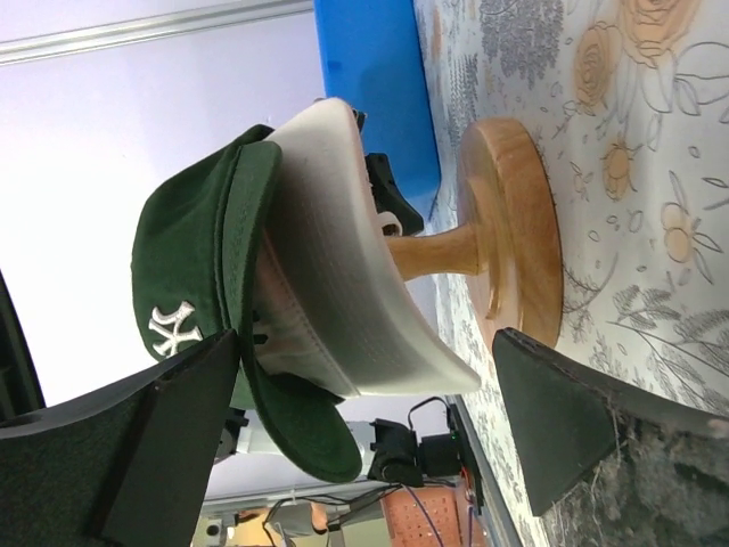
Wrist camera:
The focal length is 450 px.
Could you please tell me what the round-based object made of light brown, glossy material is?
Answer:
A wooden stand
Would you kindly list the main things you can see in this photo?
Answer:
Two caps, a stand, a blue object, floral cloth, cables, gripper fingers, robot arm
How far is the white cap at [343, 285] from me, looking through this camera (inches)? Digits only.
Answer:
6.8
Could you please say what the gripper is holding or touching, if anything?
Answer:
The gripper's left finger seems to be near or against the green cap, but it's hard to tell whether they are touching.
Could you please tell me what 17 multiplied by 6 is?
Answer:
102
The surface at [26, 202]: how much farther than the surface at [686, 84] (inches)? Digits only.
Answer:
32.1
